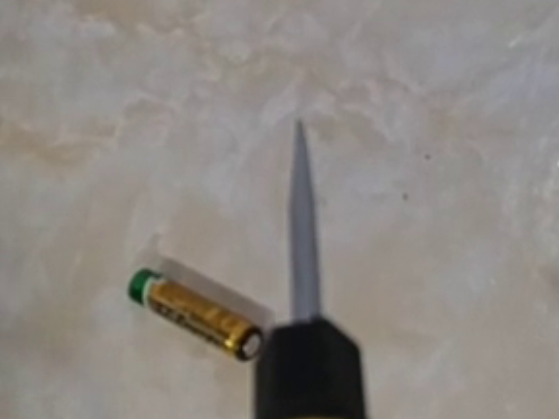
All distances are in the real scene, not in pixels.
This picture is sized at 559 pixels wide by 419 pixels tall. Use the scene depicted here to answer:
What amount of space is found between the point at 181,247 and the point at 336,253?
0.050m

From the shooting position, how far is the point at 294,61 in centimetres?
27.6

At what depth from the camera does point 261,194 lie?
274 millimetres

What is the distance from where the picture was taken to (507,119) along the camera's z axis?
0.789 feet

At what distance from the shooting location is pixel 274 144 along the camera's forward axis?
275mm

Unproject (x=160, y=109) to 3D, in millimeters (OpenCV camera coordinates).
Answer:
(-36, -30, 298)

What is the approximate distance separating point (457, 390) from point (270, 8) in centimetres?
12.0

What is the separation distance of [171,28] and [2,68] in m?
0.074

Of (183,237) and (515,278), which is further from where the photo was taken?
(183,237)

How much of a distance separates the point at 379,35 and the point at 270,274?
2.79 inches

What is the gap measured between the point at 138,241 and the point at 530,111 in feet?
0.402

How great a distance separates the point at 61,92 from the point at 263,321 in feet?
0.360

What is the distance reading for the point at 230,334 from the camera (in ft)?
0.862

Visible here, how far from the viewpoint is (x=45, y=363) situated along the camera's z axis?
1.003ft

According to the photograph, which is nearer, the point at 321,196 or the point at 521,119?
the point at 521,119

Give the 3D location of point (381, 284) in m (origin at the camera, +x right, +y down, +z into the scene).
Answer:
(0.026, 0.019, 0.252)

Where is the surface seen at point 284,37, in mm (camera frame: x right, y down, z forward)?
(1, -49, 278)

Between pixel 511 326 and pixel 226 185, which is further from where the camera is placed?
pixel 226 185

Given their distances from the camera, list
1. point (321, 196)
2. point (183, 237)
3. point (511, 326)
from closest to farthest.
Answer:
point (511, 326), point (321, 196), point (183, 237)

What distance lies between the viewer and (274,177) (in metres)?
0.273

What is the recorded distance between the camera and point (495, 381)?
0.763ft

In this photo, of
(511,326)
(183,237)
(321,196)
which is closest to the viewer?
(511,326)

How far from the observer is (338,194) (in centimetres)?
26.2
